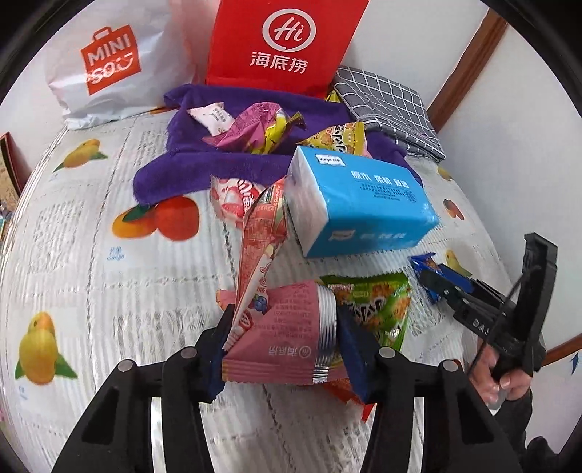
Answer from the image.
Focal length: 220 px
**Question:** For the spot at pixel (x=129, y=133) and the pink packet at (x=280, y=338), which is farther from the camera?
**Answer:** the spot at pixel (x=129, y=133)

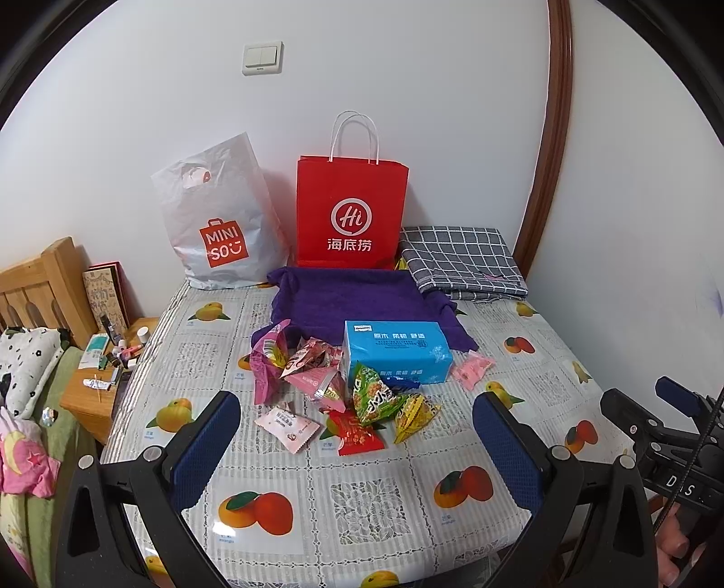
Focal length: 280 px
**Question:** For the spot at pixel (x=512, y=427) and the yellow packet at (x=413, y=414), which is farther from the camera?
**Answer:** the yellow packet at (x=413, y=414)

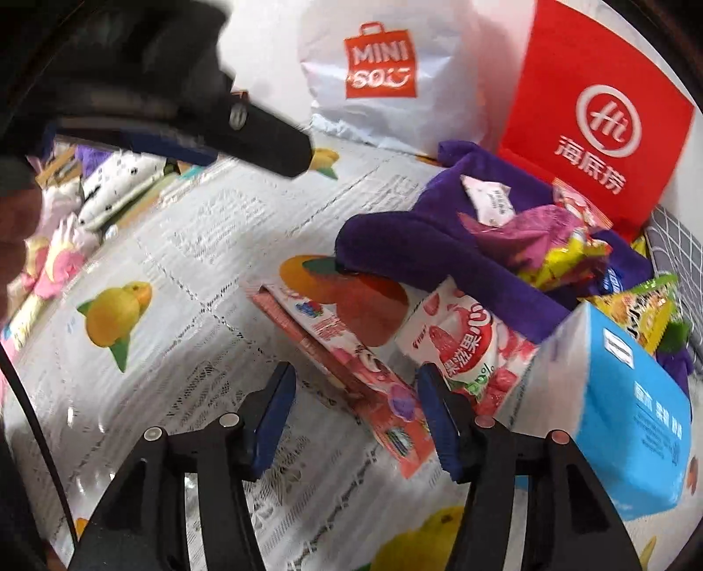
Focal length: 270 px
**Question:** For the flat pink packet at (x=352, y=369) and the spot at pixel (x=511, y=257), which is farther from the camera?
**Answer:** the spot at pixel (x=511, y=257)

